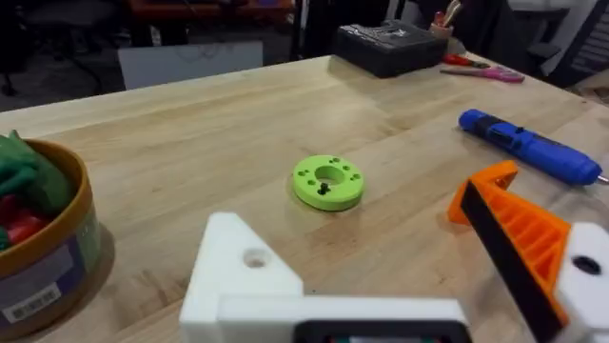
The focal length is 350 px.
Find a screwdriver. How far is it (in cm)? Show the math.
Location: (550, 156)
Endpoints: (528, 163), (541, 136)
Span in the image = sqrt((541 - 528)**2 + (163 - 136)**2) = 30 px
Real span ~ 4.2 cm
Distance = focal length * real span / span in the image = 350 * 4.2 / 30 = 49.0 cm
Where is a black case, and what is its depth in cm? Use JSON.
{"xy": [392, 49], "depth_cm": 70.3}
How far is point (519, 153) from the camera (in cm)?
53.0
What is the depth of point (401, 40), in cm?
75.1
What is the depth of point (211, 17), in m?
1.39
